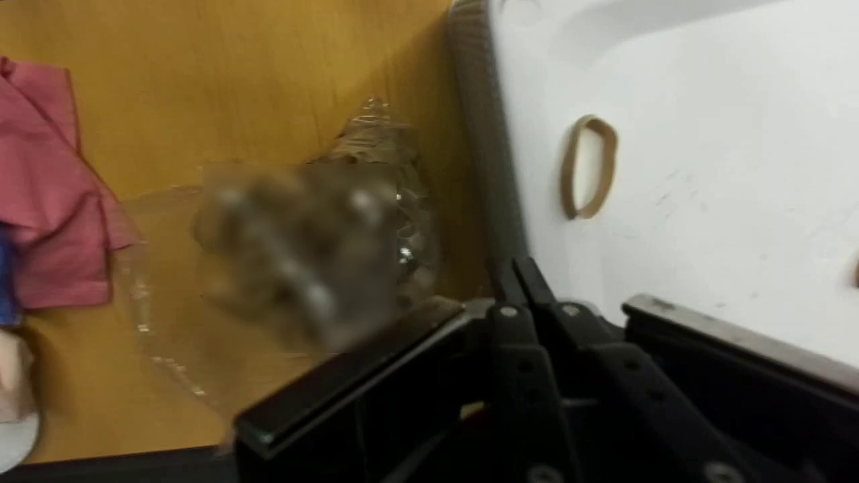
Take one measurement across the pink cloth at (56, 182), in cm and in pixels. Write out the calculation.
Real size ≈ 21.1 cm
Edge pixels: (31, 63), (82, 304)
Apparent size = √((82 - 31)² + (304 - 63)²) = 246 px
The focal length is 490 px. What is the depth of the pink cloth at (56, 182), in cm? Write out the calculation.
Depth = focal length · real size / apparent size = 490 · 21.1 / 246 = 42.0 cm
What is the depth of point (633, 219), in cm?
27.6
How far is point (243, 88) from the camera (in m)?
0.41
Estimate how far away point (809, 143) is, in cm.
26.0
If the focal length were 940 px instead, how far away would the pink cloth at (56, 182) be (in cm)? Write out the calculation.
Depth = focal length · real size / apparent size = 940 · 21.1 / 246 = 80.6 cm
